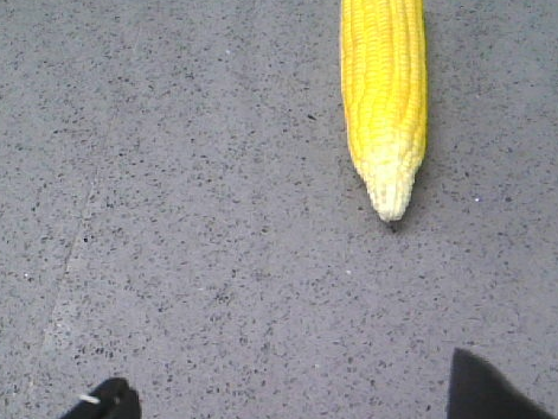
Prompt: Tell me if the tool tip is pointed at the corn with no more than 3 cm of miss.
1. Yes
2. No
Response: 2.

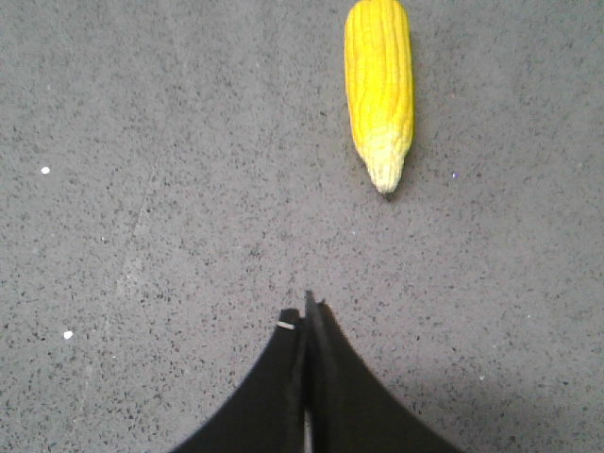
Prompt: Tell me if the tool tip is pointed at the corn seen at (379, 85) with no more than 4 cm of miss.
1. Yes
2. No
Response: 2.

